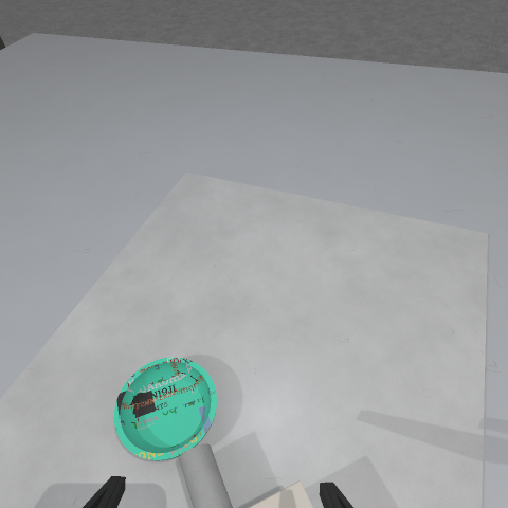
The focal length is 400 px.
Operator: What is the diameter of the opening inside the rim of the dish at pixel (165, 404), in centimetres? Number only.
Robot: 5.9
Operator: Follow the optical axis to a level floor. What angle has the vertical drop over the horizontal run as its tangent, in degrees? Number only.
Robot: 48
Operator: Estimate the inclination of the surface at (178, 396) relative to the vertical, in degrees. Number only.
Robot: 90
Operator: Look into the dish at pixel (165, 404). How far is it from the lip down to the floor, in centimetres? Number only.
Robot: 1.2
